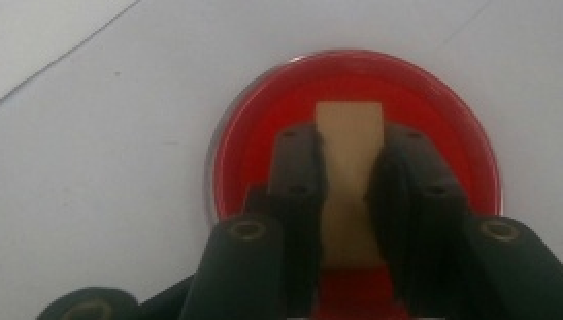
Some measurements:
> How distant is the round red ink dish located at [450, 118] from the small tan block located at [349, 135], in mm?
~41 millimeters
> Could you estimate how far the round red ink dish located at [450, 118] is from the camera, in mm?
~123 millimeters
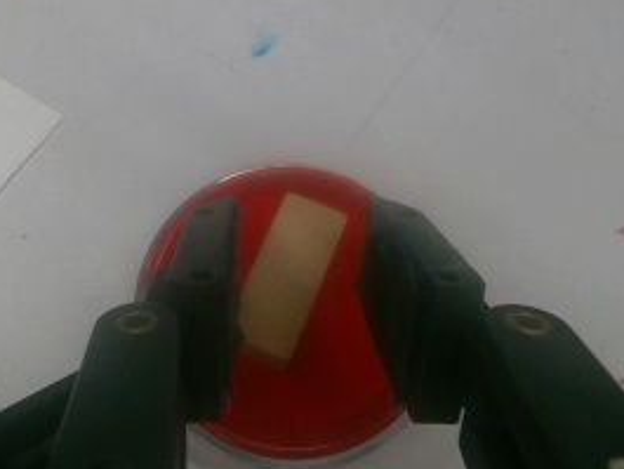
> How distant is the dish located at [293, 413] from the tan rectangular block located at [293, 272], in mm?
~42 millimeters
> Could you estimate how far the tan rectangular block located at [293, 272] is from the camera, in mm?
~98 millimeters
